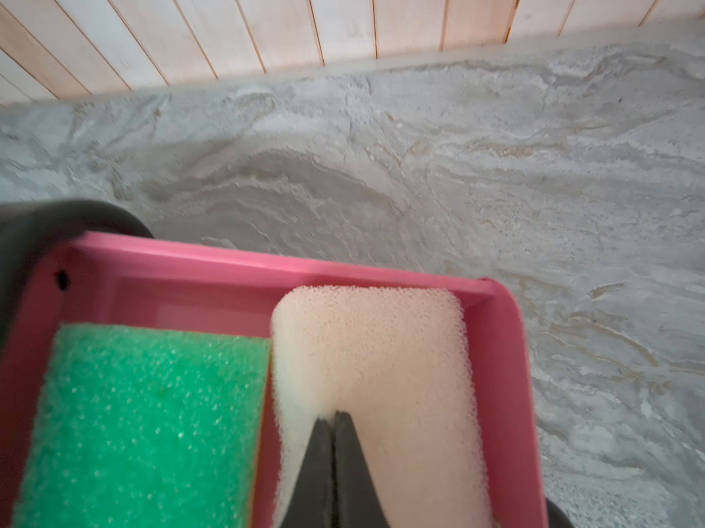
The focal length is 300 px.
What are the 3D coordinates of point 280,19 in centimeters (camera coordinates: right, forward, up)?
(-8.1, 32.9, 25.5)

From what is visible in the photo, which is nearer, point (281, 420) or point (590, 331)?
point (281, 420)

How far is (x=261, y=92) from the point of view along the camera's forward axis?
13.72 inches

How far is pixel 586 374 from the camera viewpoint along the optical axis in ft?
0.69

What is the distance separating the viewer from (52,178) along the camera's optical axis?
367 millimetres

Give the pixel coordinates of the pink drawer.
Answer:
(509, 369)

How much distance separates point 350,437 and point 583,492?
200mm

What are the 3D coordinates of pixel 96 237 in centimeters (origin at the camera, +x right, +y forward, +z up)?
(-8.9, 9.9, 0.9)

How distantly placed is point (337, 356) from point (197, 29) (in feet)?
1.38

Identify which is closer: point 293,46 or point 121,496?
point 121,496

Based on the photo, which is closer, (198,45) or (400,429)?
(400,429)

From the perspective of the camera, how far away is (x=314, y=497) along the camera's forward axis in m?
0.06

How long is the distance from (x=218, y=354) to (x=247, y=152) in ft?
0.88

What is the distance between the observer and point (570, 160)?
26.0 centimetres

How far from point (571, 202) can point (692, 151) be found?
0.10 metres

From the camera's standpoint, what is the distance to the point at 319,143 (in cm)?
31.0

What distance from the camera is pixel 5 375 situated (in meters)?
0.08

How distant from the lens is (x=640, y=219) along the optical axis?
9.35 inches
